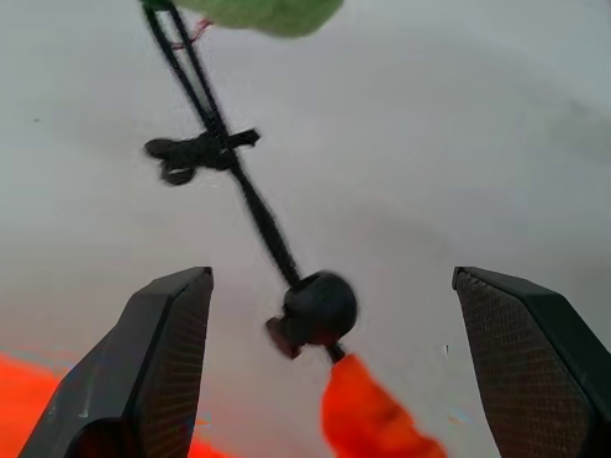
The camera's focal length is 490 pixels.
**Question:** From where this photo was taken, how far away is the spot at column 522, row 424? [cm]
**Answer:** 7.6 centimeters

**Question:** What is the distance between the camera and the spot at column 89, row 379? [cm]
**Answer:** 6.3 centimeters

**Question:** I'm checking: the spot at column 537, row 306 further than 13 centimeters from the camera?
**Answer:** no

**Question:** Does the camera see the spot at column 269, row 5 from a shorter distance than the spot at column 116, row 443?
**Answer:** no

